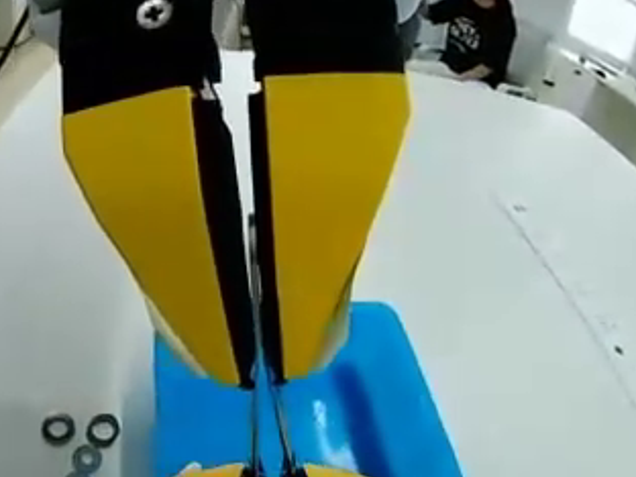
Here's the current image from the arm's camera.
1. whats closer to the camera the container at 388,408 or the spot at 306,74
spot at 306,74
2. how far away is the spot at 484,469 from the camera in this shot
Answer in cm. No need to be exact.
21
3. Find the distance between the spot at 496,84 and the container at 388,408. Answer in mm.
2092
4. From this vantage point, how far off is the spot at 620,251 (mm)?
448
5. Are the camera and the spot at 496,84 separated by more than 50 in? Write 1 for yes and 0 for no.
1
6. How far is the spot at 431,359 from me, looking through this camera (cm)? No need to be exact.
27
